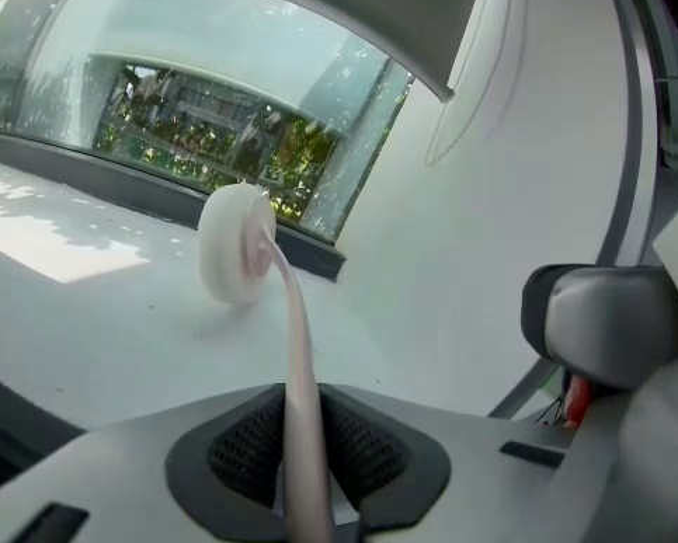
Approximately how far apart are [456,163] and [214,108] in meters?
0.53

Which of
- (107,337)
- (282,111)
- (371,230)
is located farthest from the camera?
(282,111)

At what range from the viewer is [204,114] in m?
0.38

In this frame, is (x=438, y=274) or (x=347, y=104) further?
(x=347, y=104)

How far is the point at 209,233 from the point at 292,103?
50.3cm

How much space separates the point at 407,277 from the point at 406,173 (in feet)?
0.56

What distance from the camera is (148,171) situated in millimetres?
263

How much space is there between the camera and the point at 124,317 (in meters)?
0.09

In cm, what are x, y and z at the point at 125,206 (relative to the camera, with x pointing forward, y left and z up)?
(21.3, 30.9, 10.4)

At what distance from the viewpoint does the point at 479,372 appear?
158 millimetres

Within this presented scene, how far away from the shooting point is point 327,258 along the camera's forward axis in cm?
37.2

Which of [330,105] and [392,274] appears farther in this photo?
[330,105]

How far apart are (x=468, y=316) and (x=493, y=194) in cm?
12.6

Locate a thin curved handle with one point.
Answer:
(301, 417)

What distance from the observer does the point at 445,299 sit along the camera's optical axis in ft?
0.69

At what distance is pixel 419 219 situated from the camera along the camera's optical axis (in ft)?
0.90

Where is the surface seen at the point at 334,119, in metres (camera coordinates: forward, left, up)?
(0.487, -0.001, 0.389)

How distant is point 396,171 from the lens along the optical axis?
0.34 meters

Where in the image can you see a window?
(235,124)
